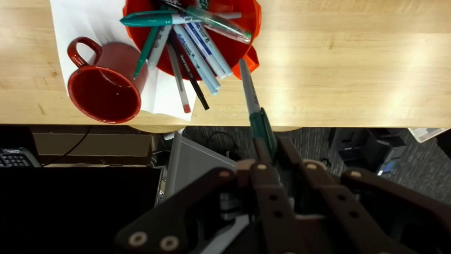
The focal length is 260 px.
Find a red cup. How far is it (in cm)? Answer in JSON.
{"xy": [104, 88], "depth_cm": 38.3}
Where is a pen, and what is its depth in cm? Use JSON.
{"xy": [173, 55], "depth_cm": 30.7}
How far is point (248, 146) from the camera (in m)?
1.86
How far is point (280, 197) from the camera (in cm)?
9.5
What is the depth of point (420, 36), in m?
0.37
